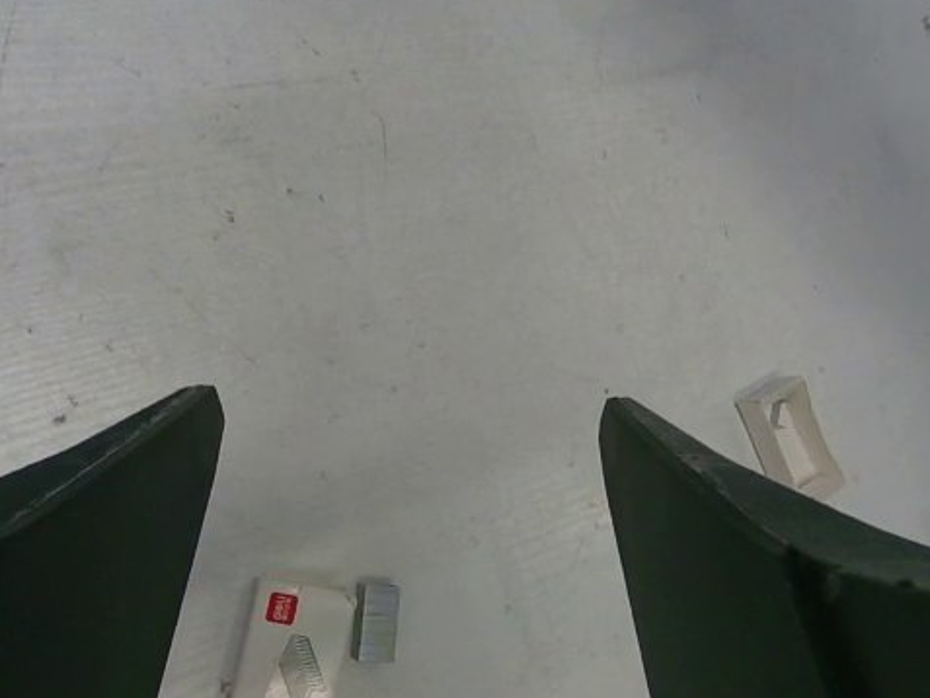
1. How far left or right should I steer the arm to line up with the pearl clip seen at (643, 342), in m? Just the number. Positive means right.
No pearl clip visible.
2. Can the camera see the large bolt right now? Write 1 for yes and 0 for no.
0
